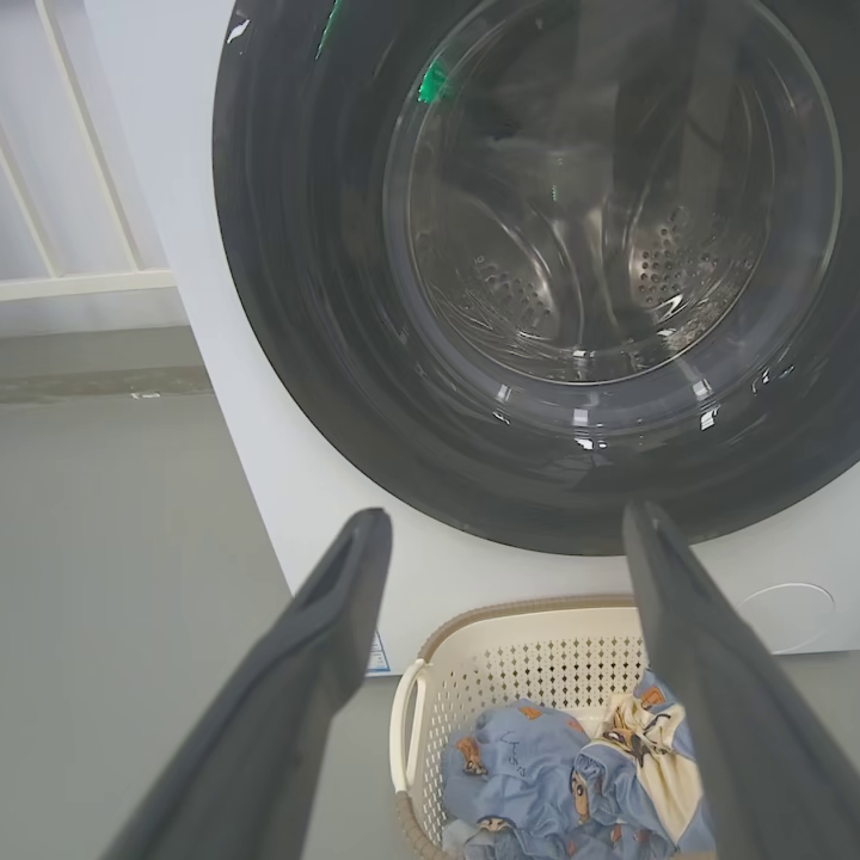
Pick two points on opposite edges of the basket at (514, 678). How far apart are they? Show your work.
True span ≈ 24.0 cm
Edge pixels: (393, 785), (609, 596)
Apparent span = √((609 − 393)² + (785 − 596)²) = 287 px
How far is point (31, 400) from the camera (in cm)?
121.7
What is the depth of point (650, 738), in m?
0.481
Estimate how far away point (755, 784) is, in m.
0.064
